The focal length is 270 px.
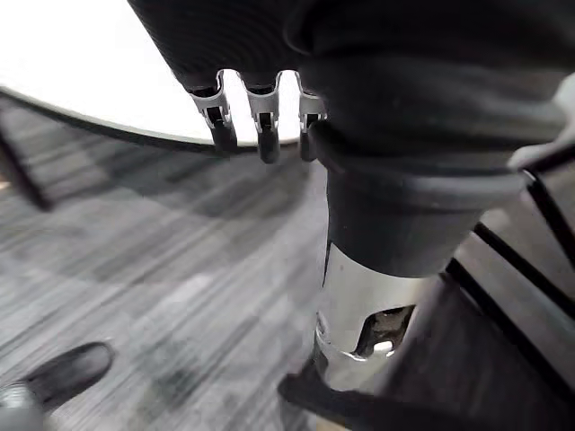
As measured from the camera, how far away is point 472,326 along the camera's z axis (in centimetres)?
87.1

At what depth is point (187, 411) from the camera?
1.853 feet

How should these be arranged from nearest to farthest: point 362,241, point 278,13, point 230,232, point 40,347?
point 278,13 < point 362,241 < point 40,347 < point 230,232

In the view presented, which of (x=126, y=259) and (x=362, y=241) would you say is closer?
(x=362, y=241)

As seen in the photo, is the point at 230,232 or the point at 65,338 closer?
the point at 65,338

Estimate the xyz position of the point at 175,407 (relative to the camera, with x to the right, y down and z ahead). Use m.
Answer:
(-0.247, 0.379, 0.562)

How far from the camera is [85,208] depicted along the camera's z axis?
2.197 ft

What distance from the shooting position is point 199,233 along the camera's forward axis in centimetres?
73.4

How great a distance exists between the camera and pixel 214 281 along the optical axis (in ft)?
2.270

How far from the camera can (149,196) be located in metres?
0.735

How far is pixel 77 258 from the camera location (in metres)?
0.618

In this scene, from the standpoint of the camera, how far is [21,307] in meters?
0.554

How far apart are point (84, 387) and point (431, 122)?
2.374ft

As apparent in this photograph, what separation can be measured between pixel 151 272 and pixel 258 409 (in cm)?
40.0

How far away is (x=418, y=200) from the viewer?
67mm

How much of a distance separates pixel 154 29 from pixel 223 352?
67.4 centimetres

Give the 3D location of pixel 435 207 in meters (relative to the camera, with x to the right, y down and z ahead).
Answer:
(0.035, -0.004, 0.068)

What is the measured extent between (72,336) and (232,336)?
0.321 meters

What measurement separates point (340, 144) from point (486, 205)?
40 mm

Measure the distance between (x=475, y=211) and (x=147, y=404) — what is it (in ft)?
2.267

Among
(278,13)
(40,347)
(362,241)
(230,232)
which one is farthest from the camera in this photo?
(230,232)

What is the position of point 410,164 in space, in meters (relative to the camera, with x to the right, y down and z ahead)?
(0.028, -0.014, 0.066)

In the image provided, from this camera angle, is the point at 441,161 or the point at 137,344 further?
the point at 137,344
